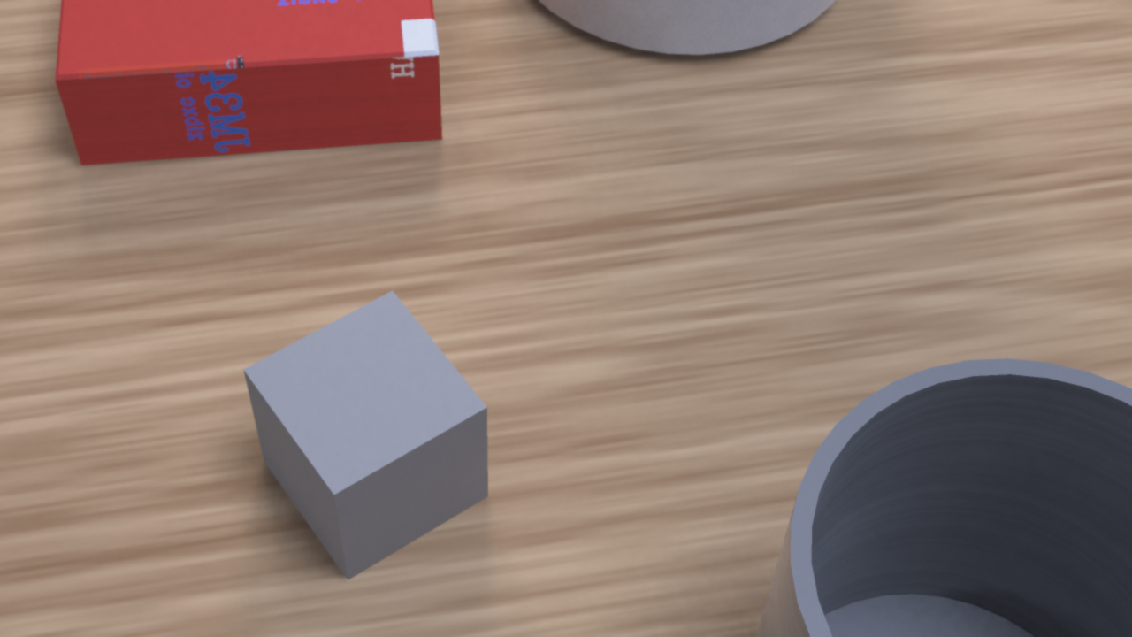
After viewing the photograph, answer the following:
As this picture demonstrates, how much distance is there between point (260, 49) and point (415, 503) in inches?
4.44

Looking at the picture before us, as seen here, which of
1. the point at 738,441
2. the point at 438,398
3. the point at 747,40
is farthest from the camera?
the point at 747,40

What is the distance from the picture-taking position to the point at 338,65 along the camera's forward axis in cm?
36.0

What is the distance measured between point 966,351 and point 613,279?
0.256 ft

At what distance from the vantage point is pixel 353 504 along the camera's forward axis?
29.6 centimetres

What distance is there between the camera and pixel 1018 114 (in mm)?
395

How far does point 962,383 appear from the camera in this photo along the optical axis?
25.4cm

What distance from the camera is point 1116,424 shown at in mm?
256

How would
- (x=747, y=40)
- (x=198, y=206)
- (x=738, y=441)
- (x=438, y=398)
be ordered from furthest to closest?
(x=747, y=40), (x=198, y=206), (x=738, y=441), (x=438, y=398)

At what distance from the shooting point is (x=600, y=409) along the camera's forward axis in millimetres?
341

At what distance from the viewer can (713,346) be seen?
1.154 feet

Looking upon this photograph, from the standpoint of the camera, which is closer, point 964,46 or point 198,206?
point 198,206

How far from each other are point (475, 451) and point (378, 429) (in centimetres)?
2.2

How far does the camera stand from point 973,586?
307mm

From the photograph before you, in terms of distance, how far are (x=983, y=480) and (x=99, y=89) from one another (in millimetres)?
205

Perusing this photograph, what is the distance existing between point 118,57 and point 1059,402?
0.213 metres

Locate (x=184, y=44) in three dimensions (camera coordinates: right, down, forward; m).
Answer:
(-0.084, -0.060, 0.359)

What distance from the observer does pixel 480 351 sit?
349 mm

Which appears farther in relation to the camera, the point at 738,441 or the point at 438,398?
the point at 738,441

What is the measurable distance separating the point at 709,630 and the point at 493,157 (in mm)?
127

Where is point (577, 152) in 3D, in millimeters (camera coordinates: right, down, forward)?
(3, -39, 383)

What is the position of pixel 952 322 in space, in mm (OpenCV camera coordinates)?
(84, 1, 358)
